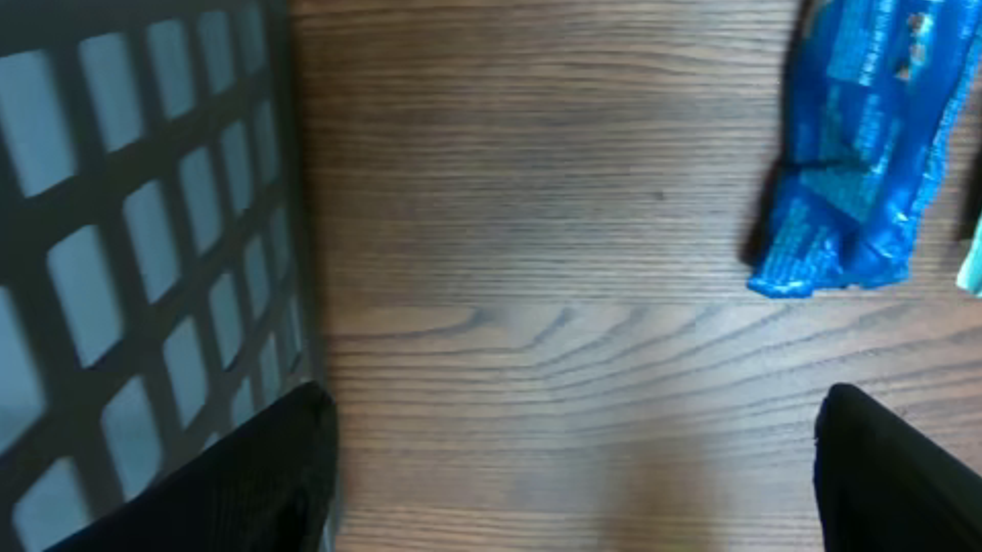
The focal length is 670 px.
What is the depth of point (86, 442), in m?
0.138
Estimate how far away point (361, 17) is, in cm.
24.7
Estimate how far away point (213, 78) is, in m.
0.191
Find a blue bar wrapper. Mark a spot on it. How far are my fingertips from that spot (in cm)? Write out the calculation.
Where the fingertips would meet: pixel (560, 420), depth ~ 9.5 cm
Blue bar wrapper: pixel (895, 23), depth ~ 20.5 cm
Ahead = object depth - fingertip depth = 20.5 - 9.5 = 11.0 cm
Right of the fingertips ~ 10.2 cm
Down from the fingertips ~ -8.4 cm
Total distance = sqrt(ahead**2 + right**2 + down**2) = sqrt(11.0**2 + 10.2**2 + (-8.4)**2) = 17.2 cm
